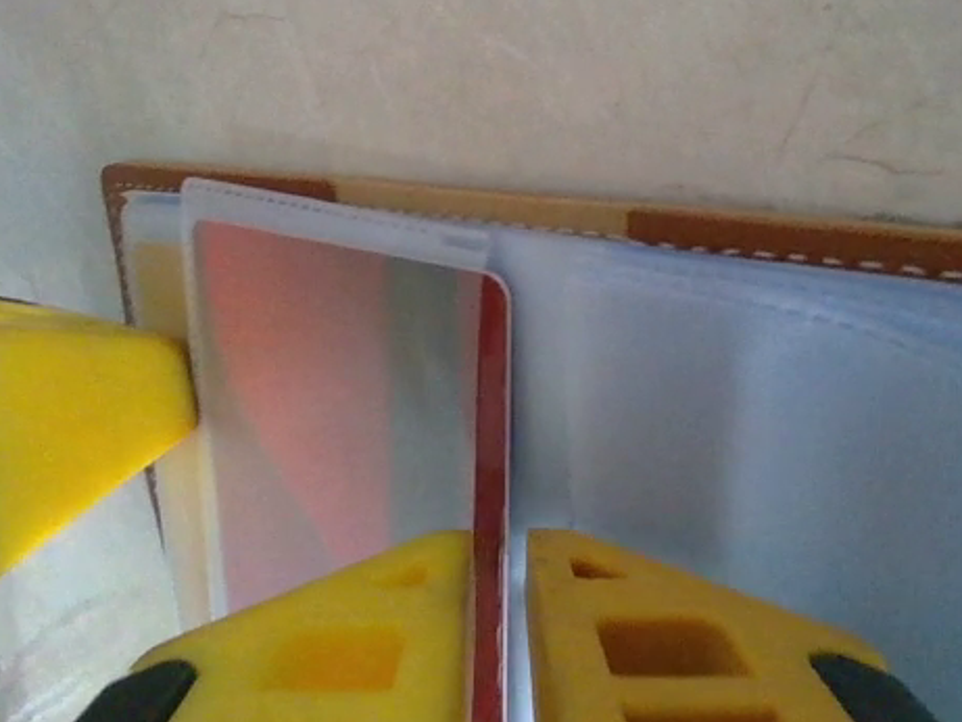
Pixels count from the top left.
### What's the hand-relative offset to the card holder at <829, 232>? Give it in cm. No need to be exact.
3 right; 4 up; 0 back

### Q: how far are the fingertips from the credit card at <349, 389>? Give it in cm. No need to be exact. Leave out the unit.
4

